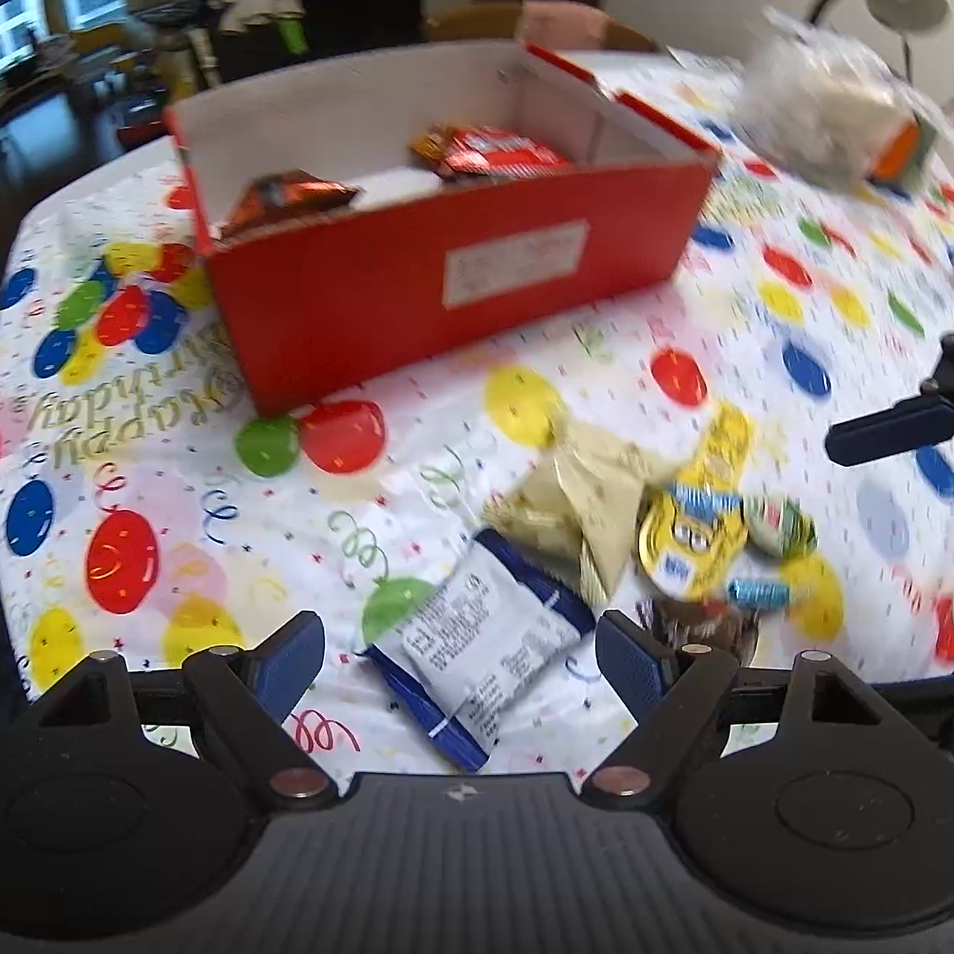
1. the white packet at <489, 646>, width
5.3 cm.
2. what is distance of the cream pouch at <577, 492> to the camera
21.1 cm.
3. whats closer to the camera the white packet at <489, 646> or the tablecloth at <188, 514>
The white packet.
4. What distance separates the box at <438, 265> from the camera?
22.8 cm.
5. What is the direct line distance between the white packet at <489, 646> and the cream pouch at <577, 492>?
6.8 cm.
